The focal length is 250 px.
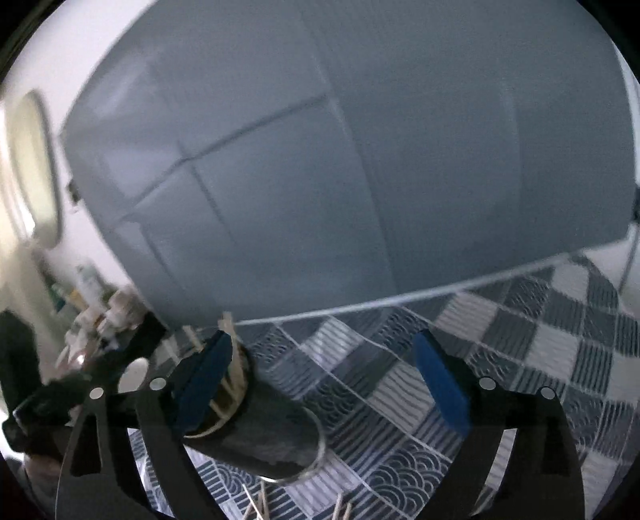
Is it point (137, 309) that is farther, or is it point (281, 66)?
point (137, 309)

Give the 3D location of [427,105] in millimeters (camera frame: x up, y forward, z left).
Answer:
(176, 209, -118)

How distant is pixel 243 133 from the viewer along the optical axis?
260 mm

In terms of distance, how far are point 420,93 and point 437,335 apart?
307mm

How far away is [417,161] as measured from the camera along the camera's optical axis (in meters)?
0.251

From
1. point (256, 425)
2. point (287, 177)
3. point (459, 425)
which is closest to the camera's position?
point (459, 425)

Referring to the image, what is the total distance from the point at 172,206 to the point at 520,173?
20.23 inches

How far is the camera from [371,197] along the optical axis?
0.944ft

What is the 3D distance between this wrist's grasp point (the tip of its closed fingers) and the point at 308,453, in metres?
0.175

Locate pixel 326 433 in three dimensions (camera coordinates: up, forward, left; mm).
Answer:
(-203, 249, -8)

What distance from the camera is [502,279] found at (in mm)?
317

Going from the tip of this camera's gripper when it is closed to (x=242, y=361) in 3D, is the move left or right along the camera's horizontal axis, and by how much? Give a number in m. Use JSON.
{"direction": "left", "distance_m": 0.061}

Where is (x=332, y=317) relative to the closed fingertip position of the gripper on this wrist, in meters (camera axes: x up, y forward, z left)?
(-0.050, 0.282, -0.021)

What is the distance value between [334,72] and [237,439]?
1.147 feet

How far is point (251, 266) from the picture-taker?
0.386 m

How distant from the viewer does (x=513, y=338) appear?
24.2 centimetres

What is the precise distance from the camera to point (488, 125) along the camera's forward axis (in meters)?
0.202

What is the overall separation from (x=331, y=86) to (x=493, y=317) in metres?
0.364

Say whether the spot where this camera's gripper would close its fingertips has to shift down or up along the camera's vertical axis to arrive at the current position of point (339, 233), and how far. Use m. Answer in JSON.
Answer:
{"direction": "up", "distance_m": 0.080}

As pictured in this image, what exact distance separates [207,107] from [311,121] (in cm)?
13.9

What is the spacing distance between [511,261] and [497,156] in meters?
0.175

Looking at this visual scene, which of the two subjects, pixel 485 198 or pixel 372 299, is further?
pixel 372 299

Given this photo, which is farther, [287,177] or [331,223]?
[331,223]

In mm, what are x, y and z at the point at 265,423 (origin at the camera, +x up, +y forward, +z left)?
(-121, 159, 42)

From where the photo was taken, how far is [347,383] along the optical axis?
0.301m

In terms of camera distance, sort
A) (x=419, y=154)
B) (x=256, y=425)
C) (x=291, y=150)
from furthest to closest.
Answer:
(x=291, y=150) > (x=419, y=154) > (x=256, y=425)

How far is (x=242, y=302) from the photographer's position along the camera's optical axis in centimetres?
44.4
